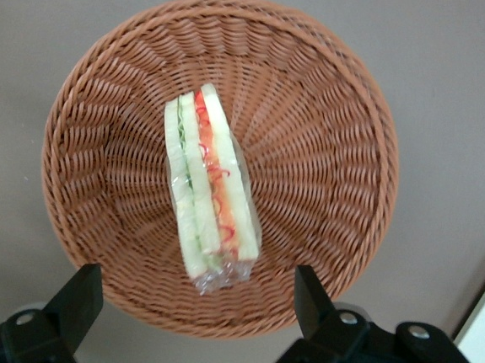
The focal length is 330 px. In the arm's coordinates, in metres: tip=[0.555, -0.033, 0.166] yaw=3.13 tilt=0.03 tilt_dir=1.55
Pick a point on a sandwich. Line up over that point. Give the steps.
Sandwich: pixel (210, 186)
Where the gripper would land: (204, 237)
Gap right in the picture ≈ 0.004 m
Gap up in the picture ≈ 0.026 m
Picture right, in the arm's axes = (cos(yaw), sin(yaw)) = (cos(3.13), sin(3.13)) = (-1.000, 0.012)
Picture up, in the arm's axes = (-sin(yaw), cos(yaw)) = (-0.012, -1.000)
Move = gap right × picture right + gap up × picture up = 0.004 × (-1.000, 0.012) + 0.026 × (-0.012, -1.000) = (-0.004, -0.026) m
New position = tip + move = (0.555, -0.033) + (-0.004, -0.026) = (0.551, -0.059) m
Length of the move = √((-0.004)² + (-0.026)²) = 0.026 m
Lined up before moving (within 0.02 m)? 0.026 ≥ 0.02, so no
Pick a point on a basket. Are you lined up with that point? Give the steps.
Basket: pixel (315, 127)
Where the gripper would land: (204, 237)
Gap right in the picture ≈ 0.096 m
Gap up in the picture ≈ 0.058 m
Picture right, in the arm's axes = (cos(yaw), sin(yaw)) = (cos(3.13), sin(3.13)) = (-1.000, 0.012)
Picture up, in the arm's axes = (-sin(yaw), cos(yaw)) = (-0.012, -1.000)
Move = gap right × picture right + gap up × picture up = 0.096 × (-1.000, 0.012) + 0.058 × (-0.012, -1.000) = (-0.097, -0.057) m
New position = tip + move = (0.555, -0.033) + (-0.097, -0.057) = (0.458, -0.090) m
Length of the move = √((-0.097)² + (-0.057)²) = 0.113 m
Lined up (within 0.02 m)? 0.113 ≥ 0.02, so no
